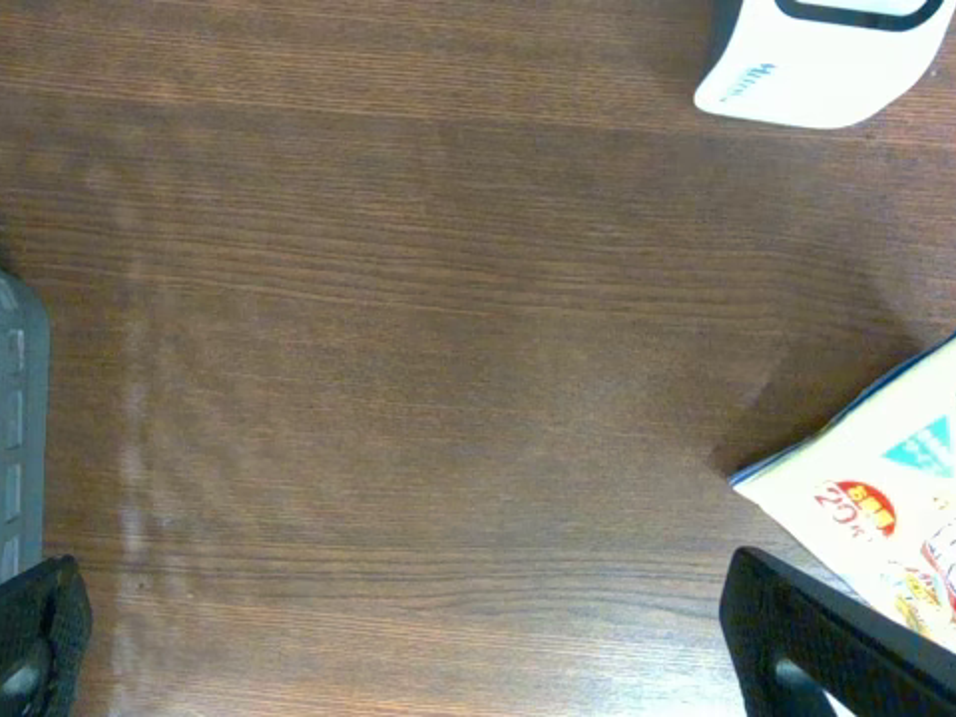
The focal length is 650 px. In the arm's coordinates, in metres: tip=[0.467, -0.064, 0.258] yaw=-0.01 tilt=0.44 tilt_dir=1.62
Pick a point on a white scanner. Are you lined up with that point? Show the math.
White scanner: pixel (813, 62)
Where the gripper would land: (422, 411)
Gap right in the picture: about 0.179 m
Gap up in the picture: about 0.171 m
Picture right, in the arm's axes = (cos(yaw), sin(yaw)) = (cos(-0.01), sin(-0.01)) = (1.000, -0.010)
Picture up, in the arm's axes = (-sin(yaw), cos(yaw)) = (0.010, 1.000)
Move = gap right * picture right + gap up * picture up = 0.179 * (1.000, -0.010) + 0.171 * (0.010, 1.000) = (0.181, 0.169) m
Target = tip + move = (0.467, -0.064) + (0.181, 0.169) = (0.648, 0.105) m
Distance to move = sqrt(0.181^2 + 0.169^2) = 0.248 m
Lined up (within 0.02 m)? 0.248 >= 0.02, so no
